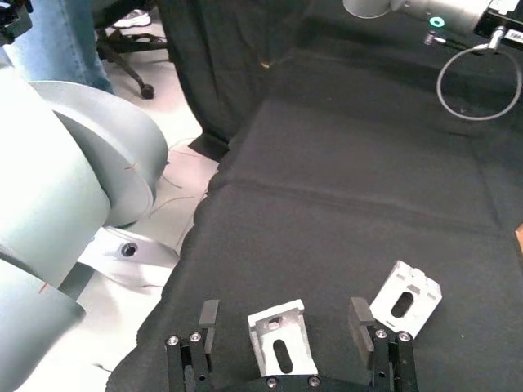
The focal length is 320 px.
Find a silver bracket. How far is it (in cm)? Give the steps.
Position in the image: (280, 322)
Opposite edges: (253, 348), (308, 336)
Apparent size = sqrt((308 - 253)^2 + (348 - 336)^2) = 56 px
Actual size ≈ 3.5 cm
Distance = focal length * actual size / apparent size = 320 * 3.5 / 56 = 20.0 cm
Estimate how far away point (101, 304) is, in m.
0.580
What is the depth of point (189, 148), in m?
1.459
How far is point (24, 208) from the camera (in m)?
0.254
